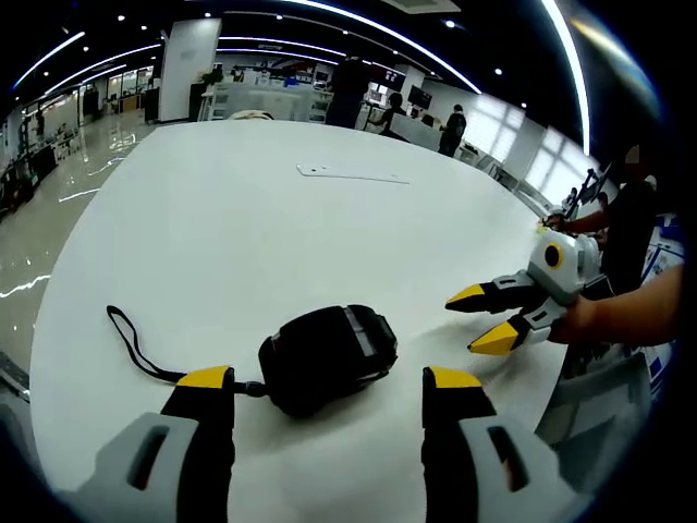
Give the 3D distance separating the point at (x=366, y=260) and the measure near (x=326, y=354). I need it in centimetres.
About 19 cm.
Please tell me whether the measure near (x=326, y=354) or the point at (x=506, y=125) is farther from the camera.
The point at (x=506, y=125).
How far away does the point at (x=522, y=236) sit from the point where this was shot? I need it in centimetres.
About 63 cm.
If I'm looking through this camera, how far away is the point at (x=185, y=105)? I need it in centimetres.
About 299 cm.
Seen from the camera, which is farther off, the point at (x=230, y=167) or the point at (x=366, y=260)?
The point at (x=230, y=167).
